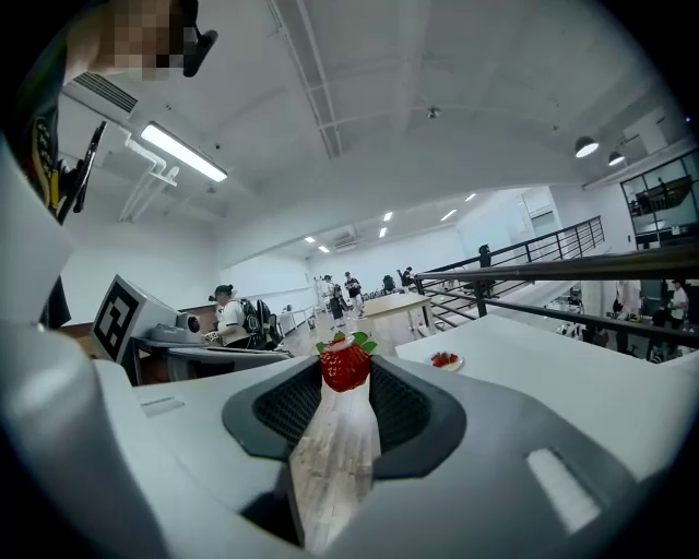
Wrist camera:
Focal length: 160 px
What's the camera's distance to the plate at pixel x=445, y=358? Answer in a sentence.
Looking through the camera, the plate at pixel x=445, y=358 is about 0.55 meters away.

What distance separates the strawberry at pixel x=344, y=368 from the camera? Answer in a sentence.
The photo places the strawberry at pixel x=344, y=368 at a depth of 0.09 meters.

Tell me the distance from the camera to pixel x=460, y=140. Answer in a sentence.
Pixel x=460, y=140 appears at a camera distance of 2.28 meters.

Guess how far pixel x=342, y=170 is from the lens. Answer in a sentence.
From where the picture was taken, pixel x=342, y=170 is about 2.61 meters away.

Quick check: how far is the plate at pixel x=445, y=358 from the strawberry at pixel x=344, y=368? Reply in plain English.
Straight-line distance, the plate at pixel x=445, y=358 to the strawberry at pixel x=344, y=368: 0.65 meters.

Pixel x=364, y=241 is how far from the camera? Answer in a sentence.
Seen from the camera, pixel x=364, y=241 lies at a depth of 5.55 meters.

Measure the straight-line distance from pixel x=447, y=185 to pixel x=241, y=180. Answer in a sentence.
Pixel x=447, y=185 and pixel x=241, y=180 are 3.69 meters apart.

